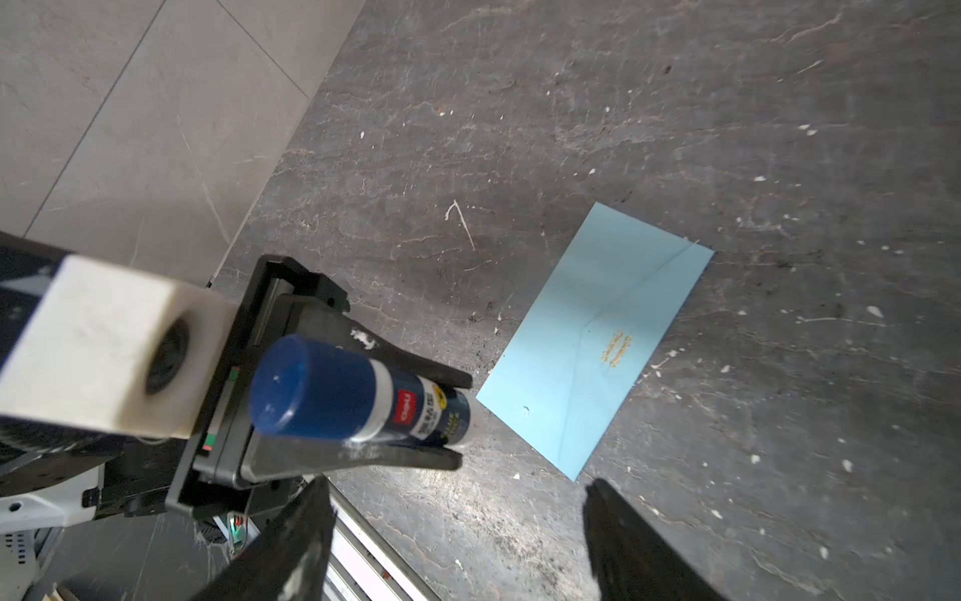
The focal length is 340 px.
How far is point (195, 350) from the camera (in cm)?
8.6
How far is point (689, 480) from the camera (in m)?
0.259
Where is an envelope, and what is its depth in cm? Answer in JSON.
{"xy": [598, 338], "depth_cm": 30.5}
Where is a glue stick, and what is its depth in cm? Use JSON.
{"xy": [358, 396], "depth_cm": 9.6}
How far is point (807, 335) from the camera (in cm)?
25.4
